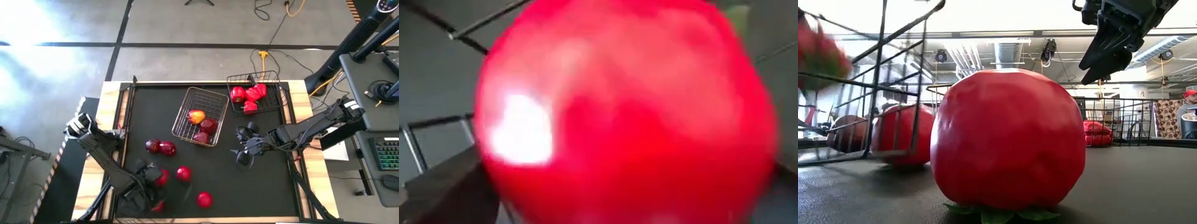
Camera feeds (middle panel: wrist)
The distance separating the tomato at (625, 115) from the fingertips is 42 mm.
